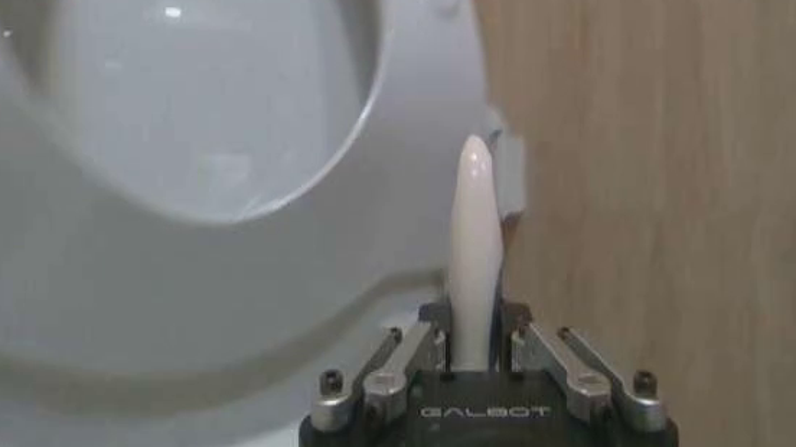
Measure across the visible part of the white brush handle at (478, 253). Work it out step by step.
Physical span ≈ 2.1 cm
Opposite edges: (452, 252), (502, 255)
Span in pixels = √((502 − 452)² + (255 − 252)²) = 50 px
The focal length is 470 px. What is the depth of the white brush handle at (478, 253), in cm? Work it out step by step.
Depth = focal length × physical span ÷ span in pixels = 470 × 2.1 ÷ 50 = 19.7 cm
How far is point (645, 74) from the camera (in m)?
0.61
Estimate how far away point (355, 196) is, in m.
0.28
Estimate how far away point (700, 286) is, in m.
0.55
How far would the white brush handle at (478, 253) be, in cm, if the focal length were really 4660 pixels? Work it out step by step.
Depth = focal length × physical span ÷ span in pixels = 4660 × 2.1 ÷ 50 = 195.7 cm
